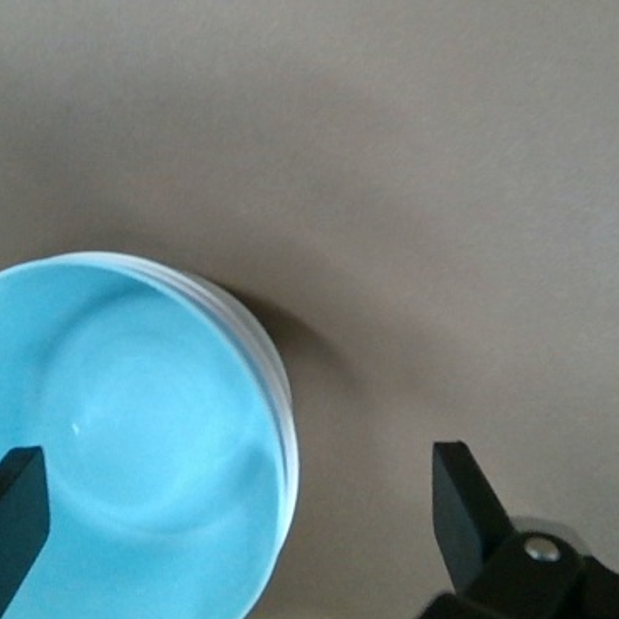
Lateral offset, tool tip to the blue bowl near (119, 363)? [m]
0.047 m left

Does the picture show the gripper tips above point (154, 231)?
no

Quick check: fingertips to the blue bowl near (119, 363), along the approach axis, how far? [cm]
6.9 cm

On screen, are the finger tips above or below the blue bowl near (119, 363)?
below

